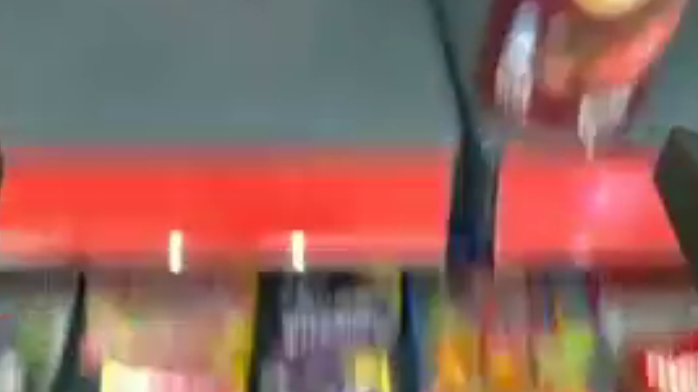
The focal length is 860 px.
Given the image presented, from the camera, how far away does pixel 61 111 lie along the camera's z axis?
324mm

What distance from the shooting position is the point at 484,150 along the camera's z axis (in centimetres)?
32.5

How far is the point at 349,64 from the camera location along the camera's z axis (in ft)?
1.17

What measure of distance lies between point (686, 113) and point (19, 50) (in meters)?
0.27

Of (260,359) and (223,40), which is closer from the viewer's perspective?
(223,40)

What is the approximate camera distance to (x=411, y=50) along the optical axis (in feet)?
1.20

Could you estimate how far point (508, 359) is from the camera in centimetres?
71.1

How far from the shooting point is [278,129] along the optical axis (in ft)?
1.06

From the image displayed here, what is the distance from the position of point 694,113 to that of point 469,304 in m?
0.42

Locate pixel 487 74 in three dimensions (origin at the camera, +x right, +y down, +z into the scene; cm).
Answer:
(5.2, -4.7, 33.9)

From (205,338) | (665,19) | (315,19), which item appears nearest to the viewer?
(665,19)

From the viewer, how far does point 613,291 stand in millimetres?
786

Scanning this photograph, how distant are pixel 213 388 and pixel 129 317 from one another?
0.355ft

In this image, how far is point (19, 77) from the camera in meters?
0.34

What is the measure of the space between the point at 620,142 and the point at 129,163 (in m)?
0.18

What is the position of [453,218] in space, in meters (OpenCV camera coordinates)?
(0.038, 0.009, 0.334)

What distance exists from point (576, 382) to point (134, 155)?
504mm

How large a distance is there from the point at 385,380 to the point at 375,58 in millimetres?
407

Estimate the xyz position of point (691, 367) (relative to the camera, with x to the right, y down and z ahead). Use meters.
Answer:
(0.270, 0.137, 0.712)

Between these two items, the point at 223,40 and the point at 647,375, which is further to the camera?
the point at 647,375

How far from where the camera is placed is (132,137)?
314 millimetres

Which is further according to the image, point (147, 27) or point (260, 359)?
point (260, 359)

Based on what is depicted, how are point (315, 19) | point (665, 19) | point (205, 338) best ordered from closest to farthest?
point (665, 19)
point (315, 19)
point (205, 338)
